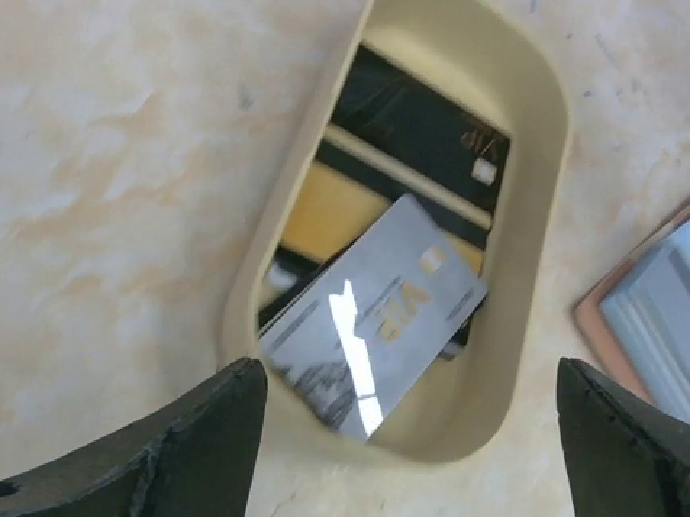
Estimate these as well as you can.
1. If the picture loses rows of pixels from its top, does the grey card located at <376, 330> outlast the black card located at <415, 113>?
yes
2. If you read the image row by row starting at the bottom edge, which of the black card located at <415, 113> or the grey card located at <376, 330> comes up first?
the grey card
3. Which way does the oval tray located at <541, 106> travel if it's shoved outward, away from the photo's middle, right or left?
right
